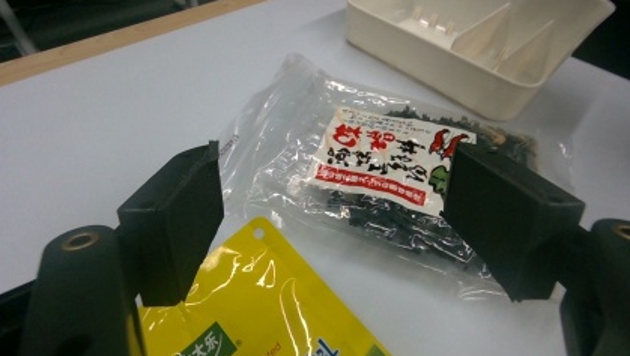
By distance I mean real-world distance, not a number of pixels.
From point column 603, row 137, how far is point column 205, row 272? Answer: 40 centimeters
Tell me if point column 27, row 14 is beyond 70 centimeters from the camera. Answer yes or no. Answer: Yes
What's the z-distance of point column 620, row 170 from the camera? Answer: 30 centimeters
